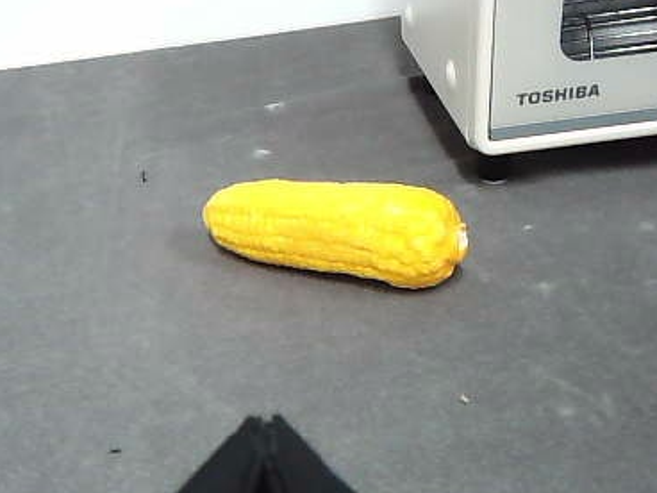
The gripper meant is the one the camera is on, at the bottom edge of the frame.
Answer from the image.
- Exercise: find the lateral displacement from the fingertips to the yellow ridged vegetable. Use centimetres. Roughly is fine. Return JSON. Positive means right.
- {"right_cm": 6}
